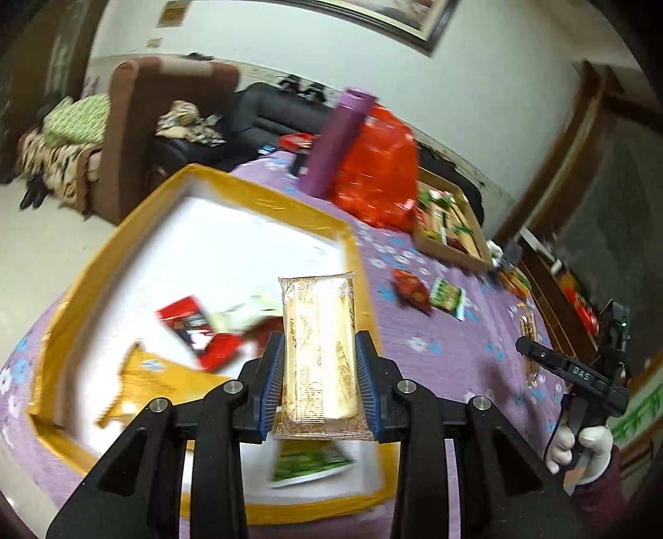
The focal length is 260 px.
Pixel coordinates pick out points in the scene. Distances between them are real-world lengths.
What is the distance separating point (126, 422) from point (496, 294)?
668 mm

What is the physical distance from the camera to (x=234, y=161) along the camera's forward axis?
1275 millimetres

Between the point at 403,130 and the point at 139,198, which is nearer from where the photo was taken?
the point at 403,130

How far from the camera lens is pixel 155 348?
0.150 metres

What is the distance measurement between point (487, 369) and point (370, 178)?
38.3cm

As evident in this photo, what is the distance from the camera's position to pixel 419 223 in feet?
1.573

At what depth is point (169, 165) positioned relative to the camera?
1006mm

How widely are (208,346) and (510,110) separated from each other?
218.7cm

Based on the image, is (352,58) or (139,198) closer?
(139,198)

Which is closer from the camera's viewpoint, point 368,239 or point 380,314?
point 380,314

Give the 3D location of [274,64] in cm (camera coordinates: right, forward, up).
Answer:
(-31.1, 132.0, 144.1)

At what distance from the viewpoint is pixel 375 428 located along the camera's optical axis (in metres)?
0.063

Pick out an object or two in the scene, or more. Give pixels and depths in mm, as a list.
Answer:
- green packet (311,464): 119 mm
- slim cake bar (319,353): 111 mm
- yellow-rimmed box (265,199): 310 mm
- red packet (199,331): 164 mm

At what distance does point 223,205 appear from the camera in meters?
0.302

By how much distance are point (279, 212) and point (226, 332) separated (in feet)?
0.627

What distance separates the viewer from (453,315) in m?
0.360

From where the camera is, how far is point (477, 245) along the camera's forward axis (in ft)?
1.729

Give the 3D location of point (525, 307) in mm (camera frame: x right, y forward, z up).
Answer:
(573, 535, -98)
